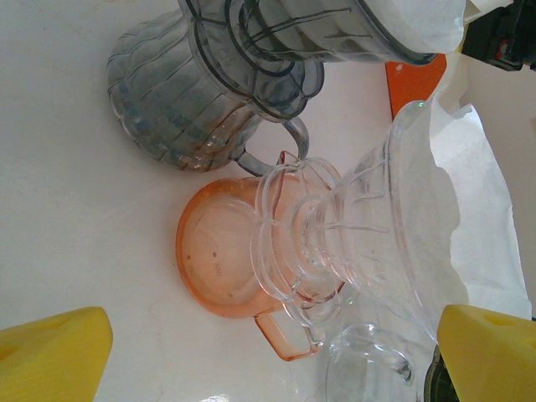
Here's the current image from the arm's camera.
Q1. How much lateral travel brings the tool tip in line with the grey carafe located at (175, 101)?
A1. 0.055 m to the left

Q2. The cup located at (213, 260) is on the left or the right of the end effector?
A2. Left

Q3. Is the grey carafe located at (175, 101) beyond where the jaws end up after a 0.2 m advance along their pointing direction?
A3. Nope

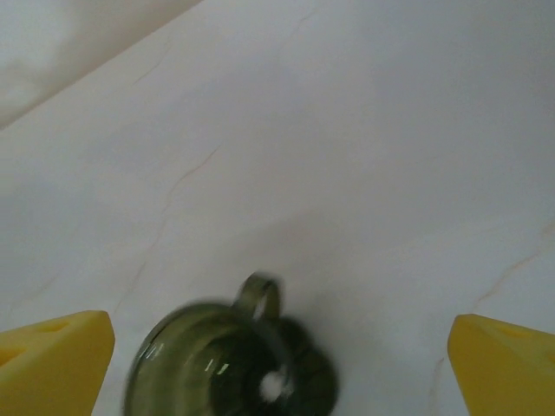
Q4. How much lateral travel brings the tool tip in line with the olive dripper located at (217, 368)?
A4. 0.039 m to the left

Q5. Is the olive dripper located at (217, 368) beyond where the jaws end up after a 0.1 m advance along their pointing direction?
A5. Nope

